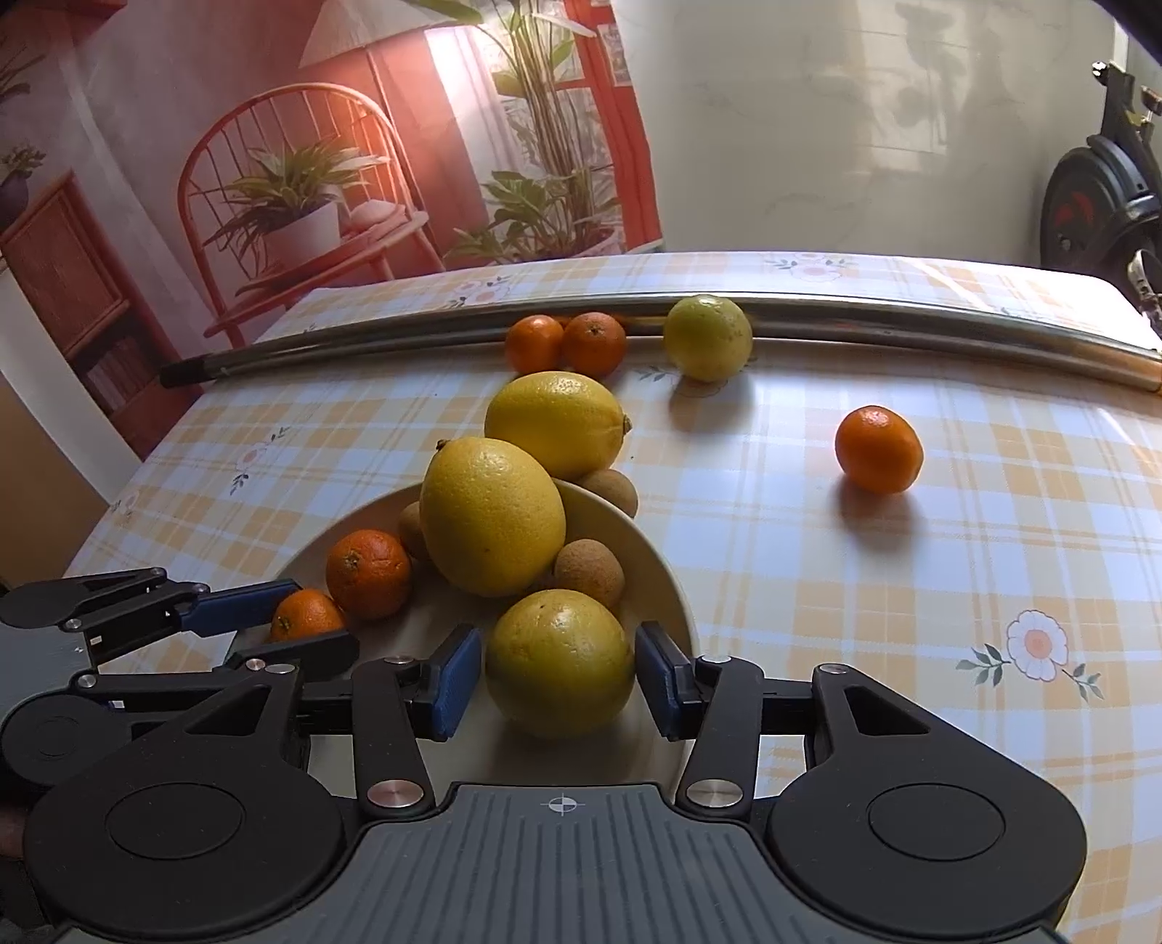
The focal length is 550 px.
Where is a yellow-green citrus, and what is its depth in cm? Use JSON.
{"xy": [560, 663], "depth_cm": 12.9}
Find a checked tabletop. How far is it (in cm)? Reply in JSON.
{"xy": [872, 581], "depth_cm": 18.5}
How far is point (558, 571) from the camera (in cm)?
19.7
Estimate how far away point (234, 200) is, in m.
0.699
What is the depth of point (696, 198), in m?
1.176
